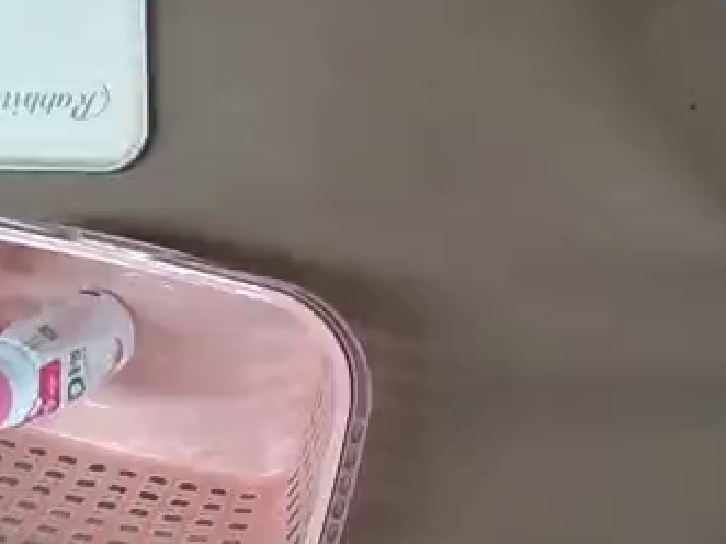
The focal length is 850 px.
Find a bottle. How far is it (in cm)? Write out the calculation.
Pixel: (27, 369)
Edges: (5, 326), (52, 413)
Span in the image = √((52 − 5)² + (413 − 326)²) = 99 px
True span ≈ 5.4 cm
Distance = focal length × true span / span in the image = 850 × 5.4 / 99 = 46.4 cm
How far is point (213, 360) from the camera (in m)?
0.61
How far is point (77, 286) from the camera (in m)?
0.60
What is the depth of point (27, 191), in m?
0.60
